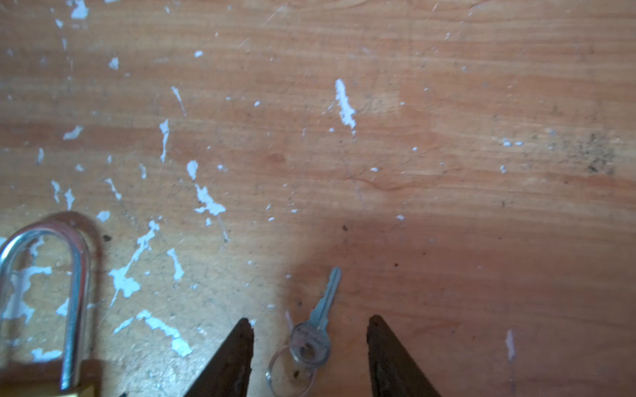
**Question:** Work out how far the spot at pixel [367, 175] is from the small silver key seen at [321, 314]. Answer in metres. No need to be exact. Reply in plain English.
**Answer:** Estimated: 0.07 metres.

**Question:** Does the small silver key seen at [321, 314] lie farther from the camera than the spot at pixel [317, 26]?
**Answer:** no

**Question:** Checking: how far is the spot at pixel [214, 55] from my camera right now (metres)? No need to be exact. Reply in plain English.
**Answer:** Somewhere near 0.14 metres.

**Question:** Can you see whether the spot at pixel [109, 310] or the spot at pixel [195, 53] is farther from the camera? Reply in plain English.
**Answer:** It would be the spot at pixel [195, 53].

